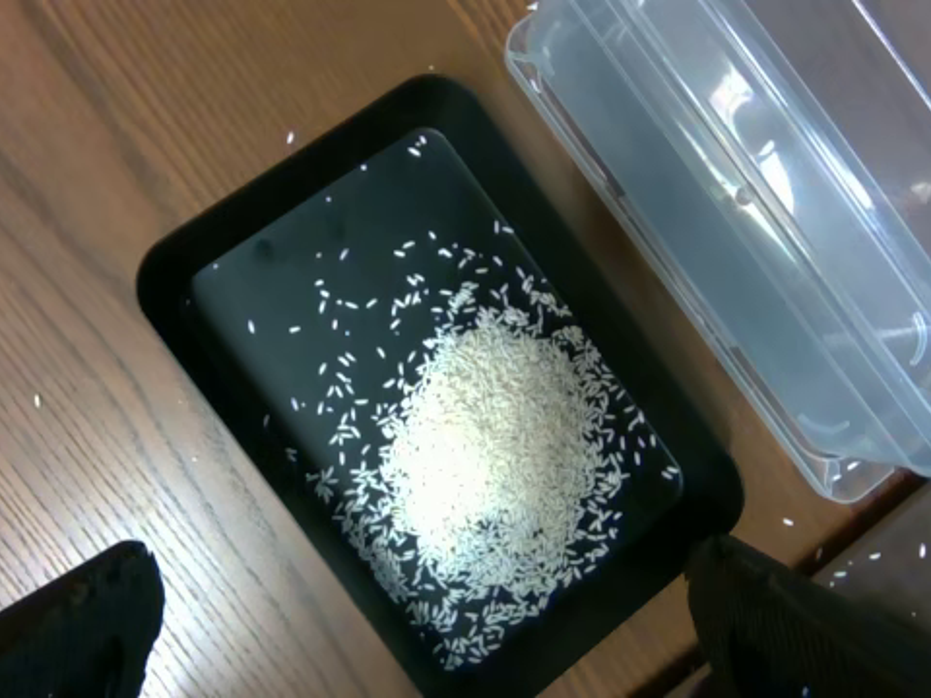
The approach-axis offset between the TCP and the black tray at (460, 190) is 0.272 metres.
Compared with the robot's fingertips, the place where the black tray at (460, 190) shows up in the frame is higher.
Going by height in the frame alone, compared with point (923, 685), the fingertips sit higher.
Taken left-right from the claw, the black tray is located 0.022 metres to the right.
